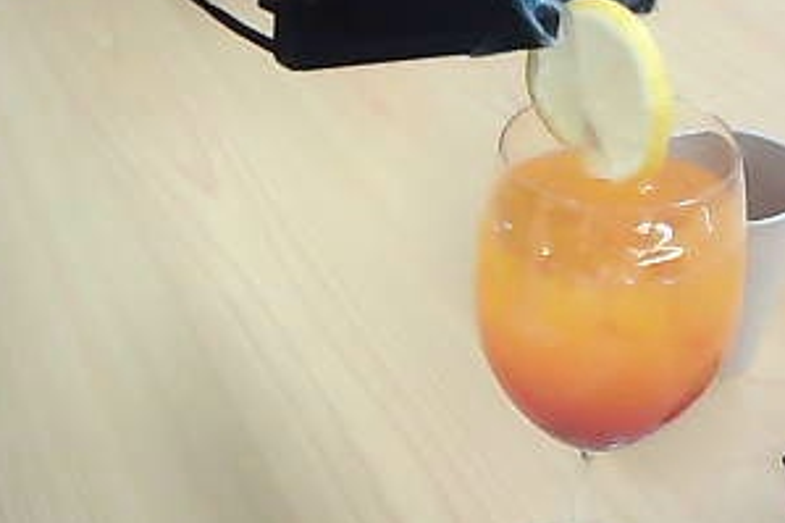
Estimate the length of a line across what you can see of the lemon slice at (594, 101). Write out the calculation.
Physical size ~ 3.9 cm
Edge pixels: (558, 138), (655, 41)
Size in the image = sqrt((655 - 558)**2 + (138 - 41)**2) = 137 px
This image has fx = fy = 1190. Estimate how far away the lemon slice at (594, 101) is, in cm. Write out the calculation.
Distance = focal length * physical size / size in the image = 1190 * 3.9 / 137 = 33.9 cm
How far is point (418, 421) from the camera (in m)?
0.526
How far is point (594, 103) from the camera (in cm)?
34.2
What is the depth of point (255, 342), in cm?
57.5
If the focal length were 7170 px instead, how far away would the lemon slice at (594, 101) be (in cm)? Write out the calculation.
Distance = focal length * physical size / size in the image = 7170 * 3.9 / 137 = 204.1 cm
